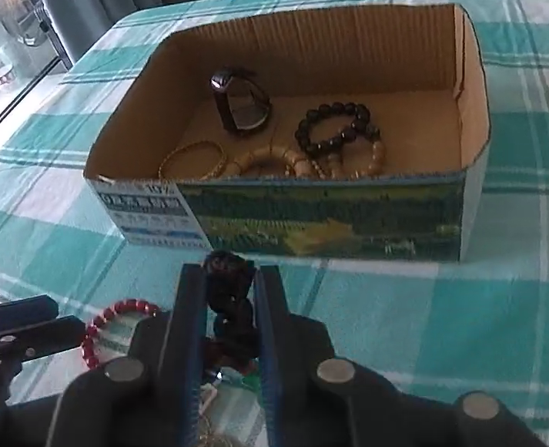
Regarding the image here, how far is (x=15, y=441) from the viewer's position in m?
0.064

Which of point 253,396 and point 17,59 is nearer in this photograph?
point 253,396

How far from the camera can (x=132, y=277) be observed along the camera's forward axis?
371mm

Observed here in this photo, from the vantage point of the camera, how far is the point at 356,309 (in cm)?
30.8

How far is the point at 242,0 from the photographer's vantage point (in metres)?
0.695

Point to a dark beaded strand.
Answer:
(227, 304)

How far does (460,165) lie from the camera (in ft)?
1.171

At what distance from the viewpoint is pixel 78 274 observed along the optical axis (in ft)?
1.263

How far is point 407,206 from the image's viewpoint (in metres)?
0.275

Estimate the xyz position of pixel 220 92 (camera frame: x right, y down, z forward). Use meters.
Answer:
(-0.047, -0.114, 0.401)

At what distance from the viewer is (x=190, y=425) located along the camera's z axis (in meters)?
0.076

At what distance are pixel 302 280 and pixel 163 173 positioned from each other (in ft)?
0.603

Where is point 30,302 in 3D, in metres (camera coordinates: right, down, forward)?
(-0.144, 0.052, 0.256)

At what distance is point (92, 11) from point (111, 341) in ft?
5.676

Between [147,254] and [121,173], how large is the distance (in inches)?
2.91

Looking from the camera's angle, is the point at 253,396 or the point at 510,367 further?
the point at 253,396

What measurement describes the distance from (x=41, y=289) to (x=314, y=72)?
0.328 meters

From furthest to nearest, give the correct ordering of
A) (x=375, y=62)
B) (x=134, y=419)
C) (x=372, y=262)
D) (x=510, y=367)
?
(x=375, y=62) > (x=372, y=262) > (x=510, y=367) > (x=134, y=419)
